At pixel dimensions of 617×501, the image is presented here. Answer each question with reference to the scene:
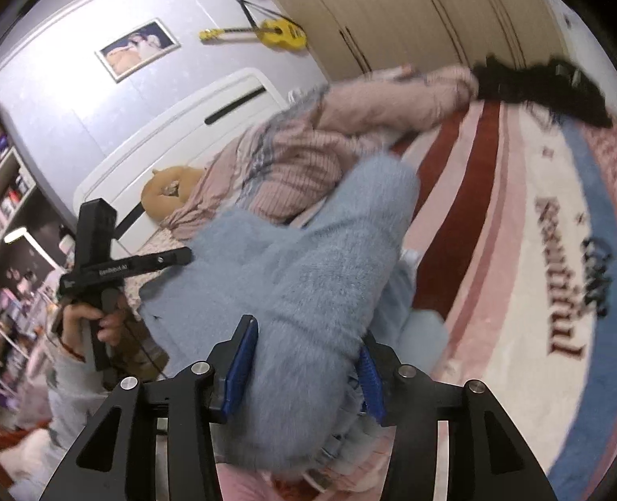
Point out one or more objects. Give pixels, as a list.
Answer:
- pants [305,275]

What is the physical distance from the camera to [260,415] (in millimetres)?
81

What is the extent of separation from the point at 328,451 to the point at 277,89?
6.843 feet

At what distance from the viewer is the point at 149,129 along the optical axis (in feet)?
3.35

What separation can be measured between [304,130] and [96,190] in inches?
42.94

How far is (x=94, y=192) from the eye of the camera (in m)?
0.87

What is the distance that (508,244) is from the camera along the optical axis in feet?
0.91

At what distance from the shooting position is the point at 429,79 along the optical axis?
0.70 meters

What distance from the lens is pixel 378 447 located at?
15.0 centimetres

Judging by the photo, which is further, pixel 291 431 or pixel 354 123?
pixel 354 123

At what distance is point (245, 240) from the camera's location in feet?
0.88

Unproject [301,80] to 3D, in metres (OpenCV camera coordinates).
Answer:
(-0.042, -1.475, 1.771)

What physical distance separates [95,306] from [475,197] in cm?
60.9

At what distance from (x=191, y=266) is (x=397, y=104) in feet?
2.34

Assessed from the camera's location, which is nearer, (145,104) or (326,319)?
(326,319)

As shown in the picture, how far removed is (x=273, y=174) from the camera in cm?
65.8

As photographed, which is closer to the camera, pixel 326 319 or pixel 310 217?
pixel 326 319

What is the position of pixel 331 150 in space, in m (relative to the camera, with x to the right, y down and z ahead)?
(0.060, -0.261, 0.608)
